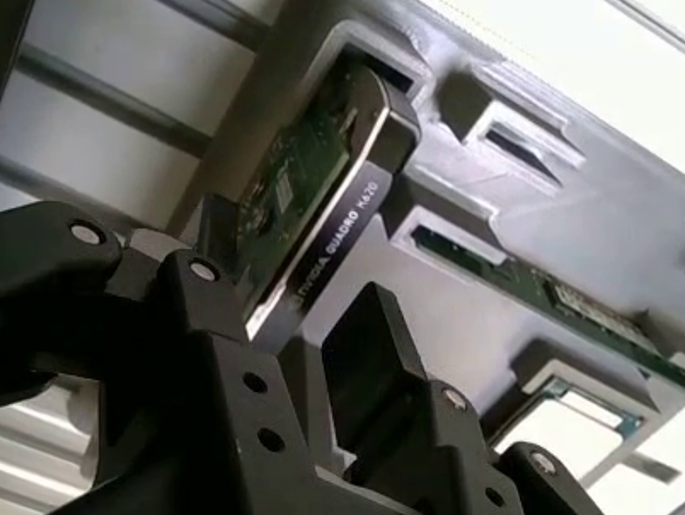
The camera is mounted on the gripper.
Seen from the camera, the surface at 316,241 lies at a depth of 6.0 inches.
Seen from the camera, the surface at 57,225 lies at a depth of 4.0 inches.
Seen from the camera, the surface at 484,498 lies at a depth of 3.7 inches.
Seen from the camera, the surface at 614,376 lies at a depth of 10.6 inches.
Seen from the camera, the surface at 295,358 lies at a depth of 9.5 inches.
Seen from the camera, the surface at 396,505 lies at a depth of 3.7 inches.
